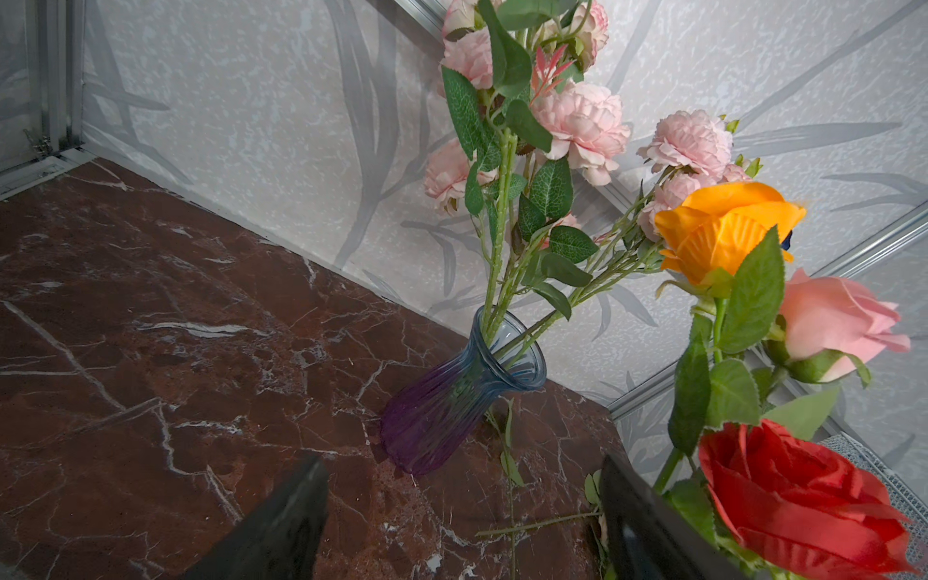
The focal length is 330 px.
Q1. Gripper vs the red rose at pixel (x=807, y=510) in the camera picture: move up or move down to point straight at it? Reply in plain English.
A1. Should be down.

Q2. Is the red rose at pixel (x=807, y=510) on the gripper's right or left side? Reply in plain English.
A2. Hmm, right.

Q3. How far does the red rose at pixel (x=807, y=510) lie from the point of view of this shot? Reply in plain English.
A3. About 13.3 cm.

Q4. Estimate the distance between the fingertips and the purple vase at pixel (x=430, y=417). Reply in plain English.
A4. approx 30.1 cm

